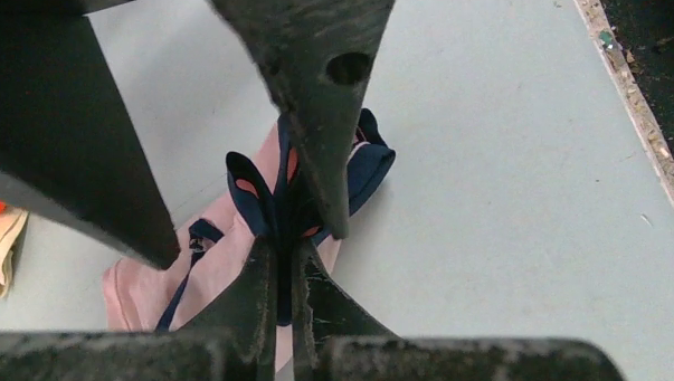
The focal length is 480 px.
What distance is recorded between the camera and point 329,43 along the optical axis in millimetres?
74

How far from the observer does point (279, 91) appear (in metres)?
0.084

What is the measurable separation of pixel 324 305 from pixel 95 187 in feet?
0.221

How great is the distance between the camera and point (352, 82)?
0.088 meters

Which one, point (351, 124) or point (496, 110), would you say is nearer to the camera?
point (351, 124)

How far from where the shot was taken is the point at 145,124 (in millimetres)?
313

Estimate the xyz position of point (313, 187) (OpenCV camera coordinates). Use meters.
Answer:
(-0.006, -0.001, 0.122)

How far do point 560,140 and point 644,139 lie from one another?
0.021m

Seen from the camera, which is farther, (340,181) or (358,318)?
(340,181)

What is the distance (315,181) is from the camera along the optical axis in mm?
119

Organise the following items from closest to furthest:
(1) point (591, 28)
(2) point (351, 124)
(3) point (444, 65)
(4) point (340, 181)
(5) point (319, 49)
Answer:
(5) point (319, 49)
(2) point (351, 124)
(4) point (340, 181)
(1) point (591, 28)
(3) point (444, 65)

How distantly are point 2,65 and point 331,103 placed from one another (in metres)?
0.069

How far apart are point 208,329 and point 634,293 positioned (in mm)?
119

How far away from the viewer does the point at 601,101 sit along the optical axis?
0.148m

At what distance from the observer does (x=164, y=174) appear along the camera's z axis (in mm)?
292

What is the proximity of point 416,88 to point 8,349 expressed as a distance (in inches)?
6.78

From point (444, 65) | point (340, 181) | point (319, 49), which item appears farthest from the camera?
point (444, 65)

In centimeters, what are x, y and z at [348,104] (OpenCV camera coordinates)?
(0.2, -1.7, 9.4)

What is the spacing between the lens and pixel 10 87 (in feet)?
0.309

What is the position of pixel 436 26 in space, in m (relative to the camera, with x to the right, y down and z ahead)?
(0.037, -0.062, 0.185)

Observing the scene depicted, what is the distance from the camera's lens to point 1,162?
0.290 feet

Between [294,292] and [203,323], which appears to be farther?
[294,292]
